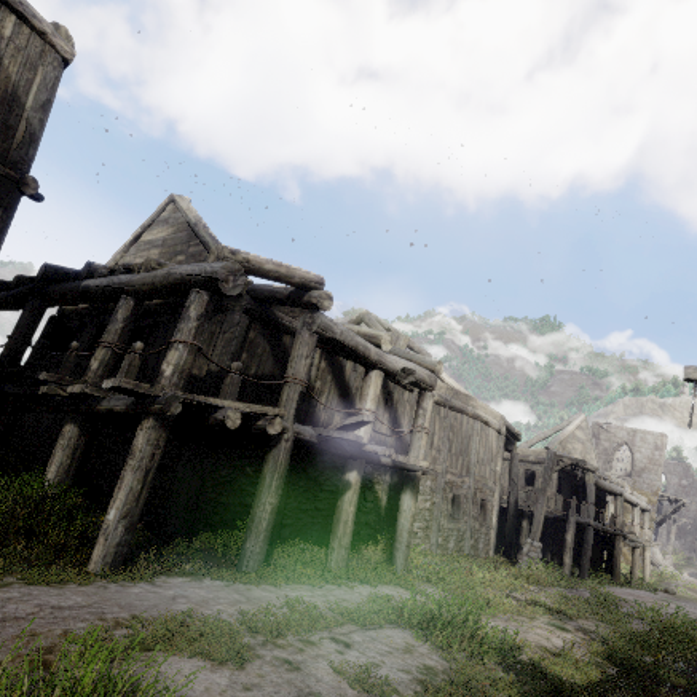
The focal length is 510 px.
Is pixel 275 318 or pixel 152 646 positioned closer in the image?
pixel 152 646

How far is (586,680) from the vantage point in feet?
23.2

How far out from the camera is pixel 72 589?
18.4 ft

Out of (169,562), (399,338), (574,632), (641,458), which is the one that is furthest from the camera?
(641,458)

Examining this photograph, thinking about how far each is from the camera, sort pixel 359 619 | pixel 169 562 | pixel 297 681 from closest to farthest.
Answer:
pixel 297 681 → pixel 359 619 → pixel 169 562

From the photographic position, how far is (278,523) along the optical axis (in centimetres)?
1188

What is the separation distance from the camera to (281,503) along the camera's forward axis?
1199 cm

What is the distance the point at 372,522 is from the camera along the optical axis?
47.9ft

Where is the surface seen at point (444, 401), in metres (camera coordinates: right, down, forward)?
(3.45, 1.89, 17.95)

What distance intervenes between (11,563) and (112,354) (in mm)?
3932

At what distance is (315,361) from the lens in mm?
12990

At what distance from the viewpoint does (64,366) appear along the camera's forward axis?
10.5 m

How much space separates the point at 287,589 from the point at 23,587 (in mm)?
3490

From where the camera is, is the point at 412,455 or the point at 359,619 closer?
the point at 359,619

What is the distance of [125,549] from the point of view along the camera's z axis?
723cm

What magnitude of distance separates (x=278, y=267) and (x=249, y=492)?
507cm

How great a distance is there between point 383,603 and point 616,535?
24.0 metres

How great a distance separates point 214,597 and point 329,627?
1.50 metres

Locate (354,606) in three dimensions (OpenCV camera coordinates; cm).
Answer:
(11, 379, 737)

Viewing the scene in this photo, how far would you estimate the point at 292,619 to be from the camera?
20.2ft

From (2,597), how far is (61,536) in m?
2.53

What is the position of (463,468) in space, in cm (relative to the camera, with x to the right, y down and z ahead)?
(442, 458, 1907)

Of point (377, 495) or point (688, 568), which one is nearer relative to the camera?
point (377, 495)
